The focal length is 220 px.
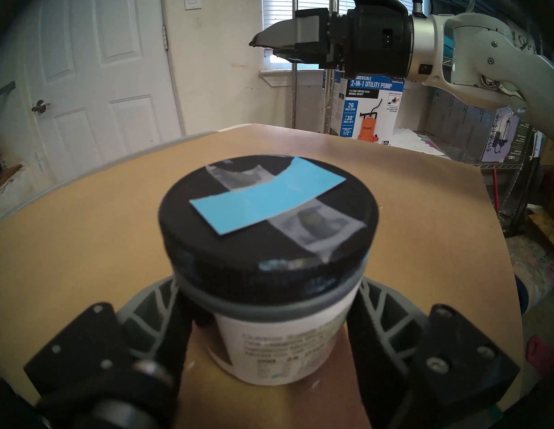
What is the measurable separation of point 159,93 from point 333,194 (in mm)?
1185

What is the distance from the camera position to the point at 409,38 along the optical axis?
181mm

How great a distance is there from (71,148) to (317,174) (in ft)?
4.850

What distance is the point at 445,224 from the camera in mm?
191

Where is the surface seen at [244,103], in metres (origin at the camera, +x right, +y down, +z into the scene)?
(-0.153, -0.525, 1.015)

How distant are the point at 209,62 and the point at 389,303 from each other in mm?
1127

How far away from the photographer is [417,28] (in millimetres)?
174

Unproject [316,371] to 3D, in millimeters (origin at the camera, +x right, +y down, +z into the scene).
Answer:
(19, 74, 97)

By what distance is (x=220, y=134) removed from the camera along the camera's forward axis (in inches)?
16.77

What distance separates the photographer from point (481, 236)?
0.177m

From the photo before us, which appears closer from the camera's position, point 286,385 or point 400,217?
point 286,385

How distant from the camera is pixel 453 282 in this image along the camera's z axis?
13.7 centimetres

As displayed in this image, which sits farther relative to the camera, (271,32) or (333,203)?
(271,32)

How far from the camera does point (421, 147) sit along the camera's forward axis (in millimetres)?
824

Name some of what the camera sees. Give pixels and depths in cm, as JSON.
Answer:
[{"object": "black lid", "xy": [241, 250], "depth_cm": 5.2}]

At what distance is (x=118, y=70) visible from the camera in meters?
0.850

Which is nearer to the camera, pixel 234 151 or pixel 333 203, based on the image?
pixel 333 203

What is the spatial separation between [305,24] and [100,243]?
0.268 meters
